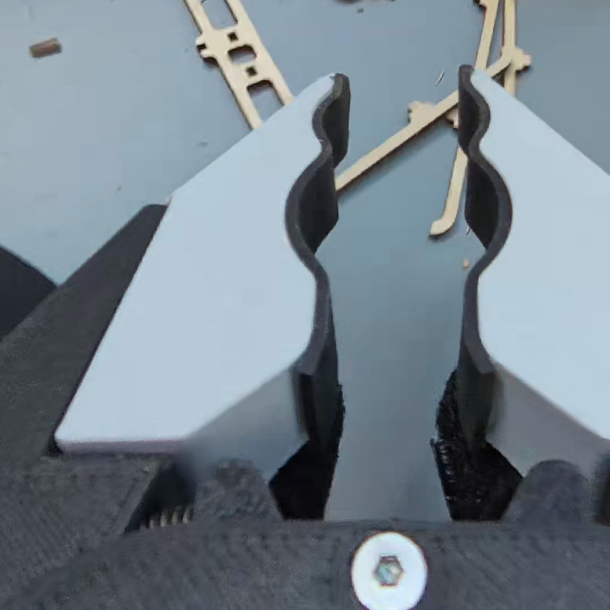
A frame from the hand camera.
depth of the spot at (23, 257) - 8 in
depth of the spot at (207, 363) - 3 in
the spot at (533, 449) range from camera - 3 in
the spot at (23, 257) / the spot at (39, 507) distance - 6 in
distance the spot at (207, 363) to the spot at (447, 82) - 7 in
